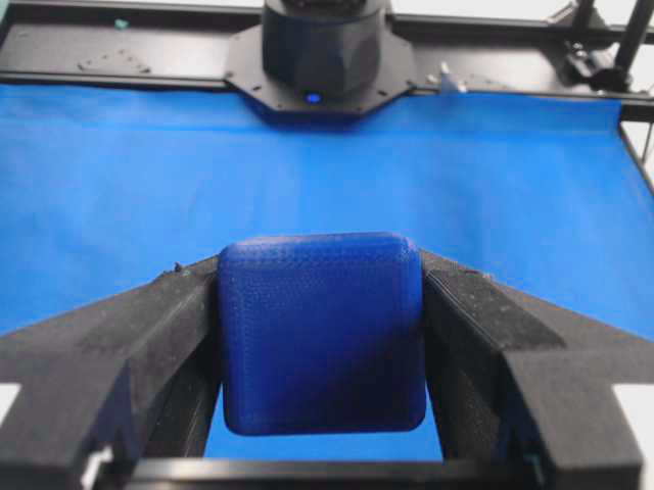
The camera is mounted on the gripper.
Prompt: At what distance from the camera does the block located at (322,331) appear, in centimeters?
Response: 13.6 cm.

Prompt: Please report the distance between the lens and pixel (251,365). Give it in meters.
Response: 0.137 m.

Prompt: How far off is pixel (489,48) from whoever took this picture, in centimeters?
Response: 77.2 cm.

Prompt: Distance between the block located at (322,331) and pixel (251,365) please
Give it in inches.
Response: 0.7 in.

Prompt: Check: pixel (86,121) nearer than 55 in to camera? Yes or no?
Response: Yes.

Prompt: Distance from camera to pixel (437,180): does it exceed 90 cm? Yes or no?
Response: No.

